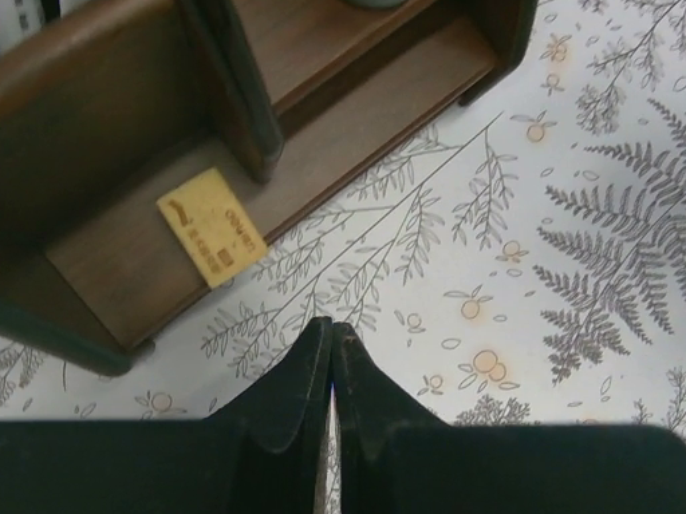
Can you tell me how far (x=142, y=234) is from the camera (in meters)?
0.169

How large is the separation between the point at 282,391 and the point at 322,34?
0.323ft

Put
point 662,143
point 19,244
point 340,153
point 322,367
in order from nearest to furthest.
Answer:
point 322,367 → point 19,244 → point 340,153 → point 662,143

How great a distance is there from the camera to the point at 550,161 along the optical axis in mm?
246

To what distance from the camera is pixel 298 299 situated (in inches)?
8.76

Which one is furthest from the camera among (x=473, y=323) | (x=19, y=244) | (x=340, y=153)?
(x=473, y=323)

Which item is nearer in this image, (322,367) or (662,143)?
(322,367)

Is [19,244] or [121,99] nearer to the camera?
[121,99]

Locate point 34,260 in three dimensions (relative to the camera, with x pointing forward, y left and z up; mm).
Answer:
(151, 90, -1)

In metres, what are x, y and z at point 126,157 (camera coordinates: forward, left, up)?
(0.151, 0.062, 0.029)

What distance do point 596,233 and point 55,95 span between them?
0.229 meters

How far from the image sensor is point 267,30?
0.139 m

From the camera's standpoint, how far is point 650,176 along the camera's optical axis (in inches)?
9.99

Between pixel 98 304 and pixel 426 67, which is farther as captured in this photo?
pixel 426 67

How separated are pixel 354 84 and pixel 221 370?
0.124 metres

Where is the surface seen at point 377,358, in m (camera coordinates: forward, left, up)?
(0.226, -0.015, -0.044)

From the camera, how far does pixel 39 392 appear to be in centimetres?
20.4

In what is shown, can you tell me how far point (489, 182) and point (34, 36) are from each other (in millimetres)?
192

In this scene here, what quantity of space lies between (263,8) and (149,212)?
0.073 m

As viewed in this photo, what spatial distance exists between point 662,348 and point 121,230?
0.795 ft

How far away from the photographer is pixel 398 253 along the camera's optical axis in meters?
0.231

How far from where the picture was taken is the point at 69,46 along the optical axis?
3.59 inches

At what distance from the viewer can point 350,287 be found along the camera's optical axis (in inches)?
8.91
